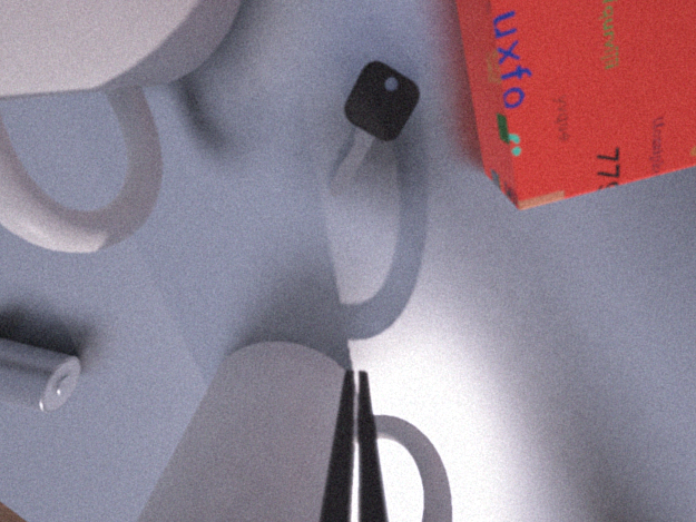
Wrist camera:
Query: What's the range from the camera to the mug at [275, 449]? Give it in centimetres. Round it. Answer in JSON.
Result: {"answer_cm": 13}
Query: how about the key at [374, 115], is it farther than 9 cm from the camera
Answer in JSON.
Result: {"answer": true}
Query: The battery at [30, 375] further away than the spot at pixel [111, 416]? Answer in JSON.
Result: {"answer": false}
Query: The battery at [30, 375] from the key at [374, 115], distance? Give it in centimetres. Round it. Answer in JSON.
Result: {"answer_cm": 18}
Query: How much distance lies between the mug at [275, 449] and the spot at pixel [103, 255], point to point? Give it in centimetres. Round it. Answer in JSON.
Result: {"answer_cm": 11}
